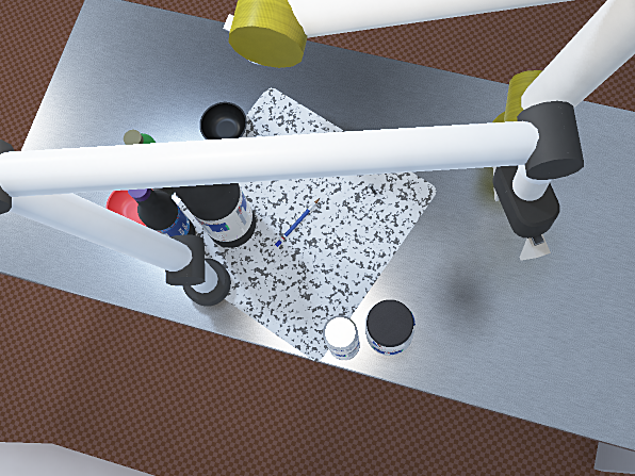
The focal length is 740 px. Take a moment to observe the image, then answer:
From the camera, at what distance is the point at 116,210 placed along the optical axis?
1322 mm

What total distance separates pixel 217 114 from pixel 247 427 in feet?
2.745

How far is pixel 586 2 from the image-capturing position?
207.6cm

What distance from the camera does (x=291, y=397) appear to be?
1835mm

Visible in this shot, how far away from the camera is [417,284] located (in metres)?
1.250

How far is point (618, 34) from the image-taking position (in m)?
0.882

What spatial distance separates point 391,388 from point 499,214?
27.50 inches

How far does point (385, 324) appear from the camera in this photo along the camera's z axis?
3.730ft

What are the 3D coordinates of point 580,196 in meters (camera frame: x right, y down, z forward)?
(0.455, -0.072, 1.270)

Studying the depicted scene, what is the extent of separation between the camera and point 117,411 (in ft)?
6.104

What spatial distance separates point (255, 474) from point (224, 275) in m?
0.747

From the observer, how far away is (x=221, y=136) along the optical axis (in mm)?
1352

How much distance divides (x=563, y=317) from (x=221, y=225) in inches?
22.89

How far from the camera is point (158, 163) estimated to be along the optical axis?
0.743 metres

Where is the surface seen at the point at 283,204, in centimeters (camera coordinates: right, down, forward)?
(-6.0, -5.9, 131.0)

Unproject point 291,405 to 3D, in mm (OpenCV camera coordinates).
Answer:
(-65, 415, 1830)

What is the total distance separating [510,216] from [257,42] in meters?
0.384
